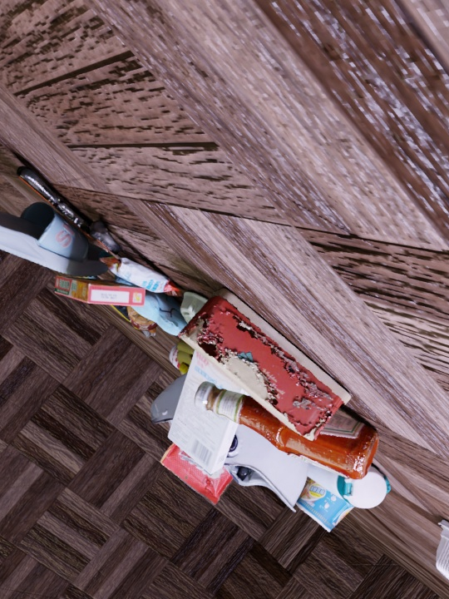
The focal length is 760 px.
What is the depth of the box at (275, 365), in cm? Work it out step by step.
Edge pixels: (197, 310), (329, 420)
True size ~ 17.4 cm
Size in the image = sqrt((329 - 197)**2 + (420 - 310)**2) = 172 px
Depth = focal length * true size / size in the image = 760 * 17.4 / 172 = 76.9 cm
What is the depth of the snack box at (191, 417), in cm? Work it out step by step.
Edge pixels: (195, 351), (213, 475)
True size ~ 16.2 cm
Size in the image = sqrt((213 - 195)**2 + (475 - 351)**2) = 125 px
Depth = focal length * true size / size in the image = 760 * 16.2 / 125 = 98.5 cm
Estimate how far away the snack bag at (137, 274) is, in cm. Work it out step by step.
Edge pixels: (100, 258), (182, 295)
True size ~ 11.2 cm
Size in the image = sqrt((182 - 100)**2 + (295 - 258)**2) = 90 px
Depth = focal length * true size / size in the image = 760 * 11.2 / 90 = 94.6 cm
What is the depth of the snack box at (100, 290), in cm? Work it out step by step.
Edge pixels: (53, 286), (145, 299)
True size ~ 12.3 cm
Size in the image = sqrt((145 - 53)**2 + (299 - 286)**2) = 93 px
Depth = focal length * true size / size in the image = 760 * 12.3 / 93 = 100.5 cm
